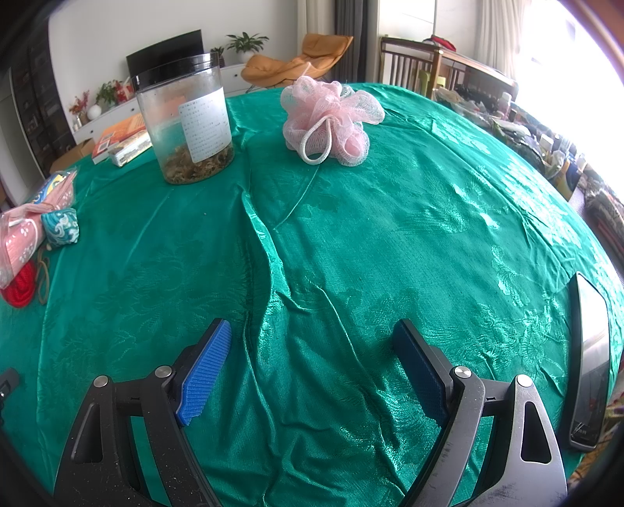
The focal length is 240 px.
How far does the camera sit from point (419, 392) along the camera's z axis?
0.076 m

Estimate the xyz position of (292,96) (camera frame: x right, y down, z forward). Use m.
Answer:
(-0.015, -0.148, 0.185)

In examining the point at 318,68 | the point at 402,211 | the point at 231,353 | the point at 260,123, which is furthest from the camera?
the point at 318,68

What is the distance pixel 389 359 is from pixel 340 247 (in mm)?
75

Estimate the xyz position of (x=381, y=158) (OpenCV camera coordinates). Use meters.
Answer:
(0.073, -0.101, 0.222)

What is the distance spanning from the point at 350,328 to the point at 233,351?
0.198 feet

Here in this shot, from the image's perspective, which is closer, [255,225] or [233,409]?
[233,409]

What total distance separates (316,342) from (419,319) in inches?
2.25

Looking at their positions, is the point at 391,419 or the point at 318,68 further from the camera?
the point at 318,68

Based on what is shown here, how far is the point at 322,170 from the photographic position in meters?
0.206

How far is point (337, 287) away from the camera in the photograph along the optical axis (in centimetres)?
13.4

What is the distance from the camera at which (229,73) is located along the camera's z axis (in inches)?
73.37

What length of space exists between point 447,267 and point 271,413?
13.5 cm

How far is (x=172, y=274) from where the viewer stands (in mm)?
140

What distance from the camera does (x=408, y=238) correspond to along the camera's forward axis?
15.7cm

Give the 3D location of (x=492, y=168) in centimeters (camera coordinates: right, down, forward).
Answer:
(23.6, -11.5, 22.8)

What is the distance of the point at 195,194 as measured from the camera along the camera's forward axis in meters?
0.192

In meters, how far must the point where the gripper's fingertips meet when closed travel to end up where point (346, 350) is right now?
0.027

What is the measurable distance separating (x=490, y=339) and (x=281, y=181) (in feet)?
0.632

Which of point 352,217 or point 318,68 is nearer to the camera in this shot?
point 352,217

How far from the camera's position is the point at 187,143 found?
176 millimetres

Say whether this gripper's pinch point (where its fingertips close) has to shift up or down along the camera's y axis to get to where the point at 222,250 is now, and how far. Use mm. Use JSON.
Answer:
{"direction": "up", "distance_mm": 41}

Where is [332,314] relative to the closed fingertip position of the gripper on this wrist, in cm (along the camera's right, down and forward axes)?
(1.1, -0.8, -0.7)

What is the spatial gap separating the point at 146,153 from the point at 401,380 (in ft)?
1.284

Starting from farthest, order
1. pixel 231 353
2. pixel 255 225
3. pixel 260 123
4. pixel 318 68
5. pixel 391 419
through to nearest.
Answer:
pixel 318 68
pixel 260 123
pixel 255 225
pixel 231 353
pixel 391 419

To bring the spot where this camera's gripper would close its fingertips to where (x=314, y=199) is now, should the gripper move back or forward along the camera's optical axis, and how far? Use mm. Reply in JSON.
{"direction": "forward", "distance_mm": 52}

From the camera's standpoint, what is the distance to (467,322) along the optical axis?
0.116 meters
